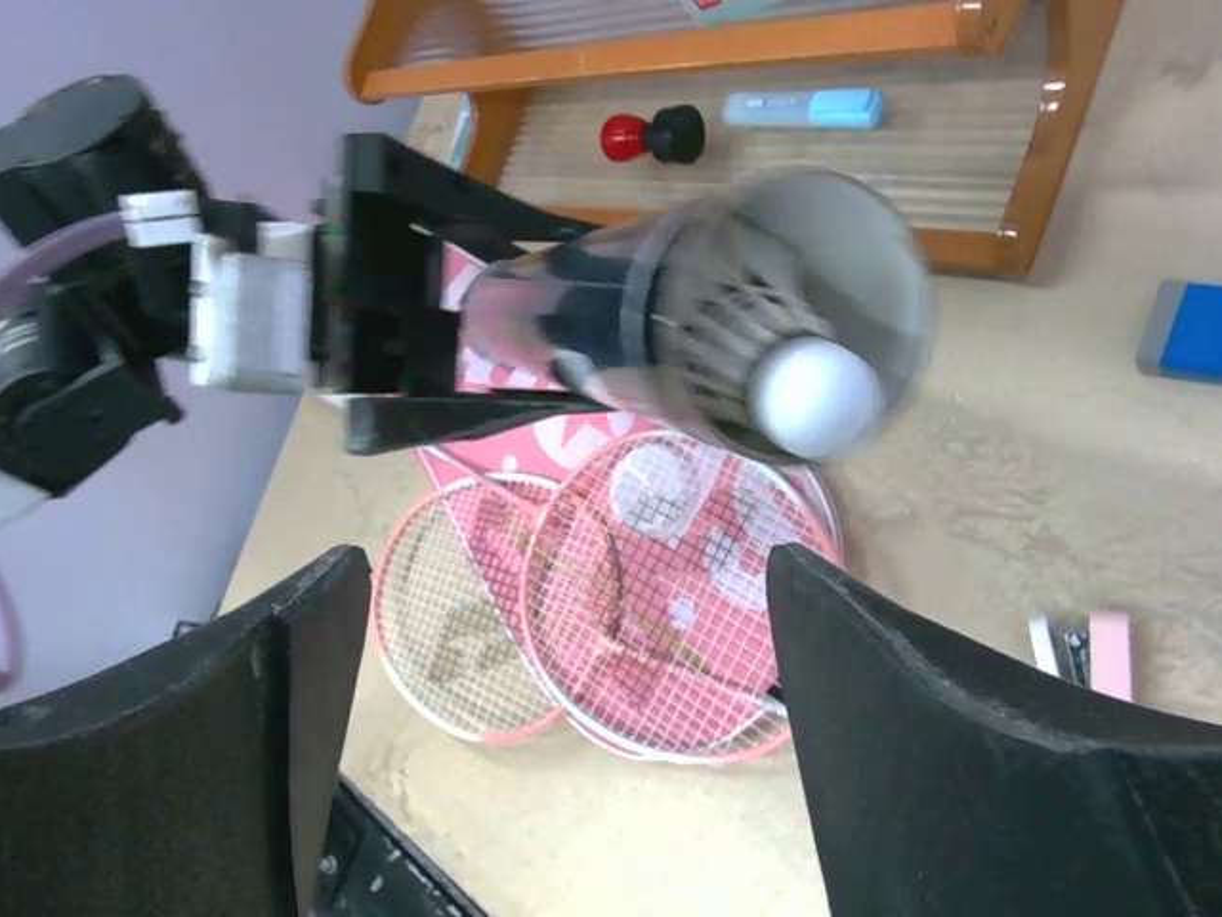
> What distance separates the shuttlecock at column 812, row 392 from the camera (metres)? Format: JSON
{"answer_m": 0.176}
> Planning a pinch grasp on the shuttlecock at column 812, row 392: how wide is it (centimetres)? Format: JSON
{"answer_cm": 2.8}
